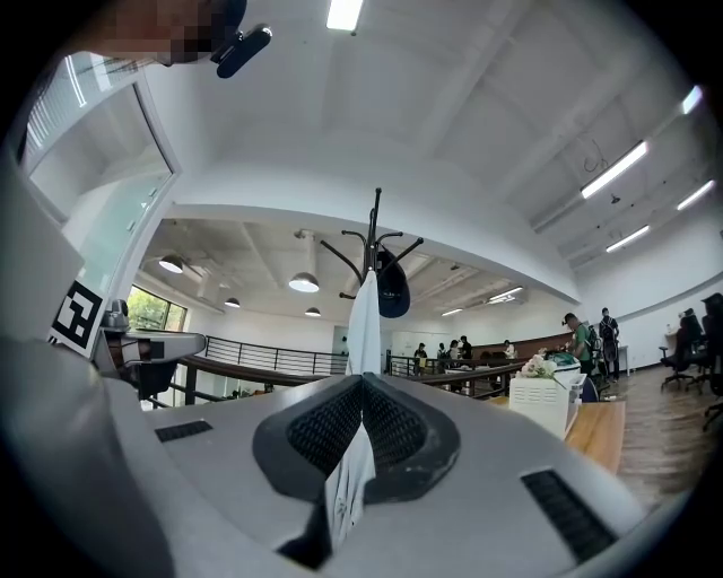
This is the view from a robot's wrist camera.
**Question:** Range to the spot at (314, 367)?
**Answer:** Looks like 5.57 meters.

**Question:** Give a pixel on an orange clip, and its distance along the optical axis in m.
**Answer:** No orange clip in view, so I can't say.

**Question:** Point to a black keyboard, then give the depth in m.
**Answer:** No black keyboard in view, so I can't say.

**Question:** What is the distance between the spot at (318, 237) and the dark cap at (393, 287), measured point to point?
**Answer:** That's roughly 3.64 meters.

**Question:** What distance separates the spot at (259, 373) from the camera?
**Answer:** Approximately 0.85 meters.

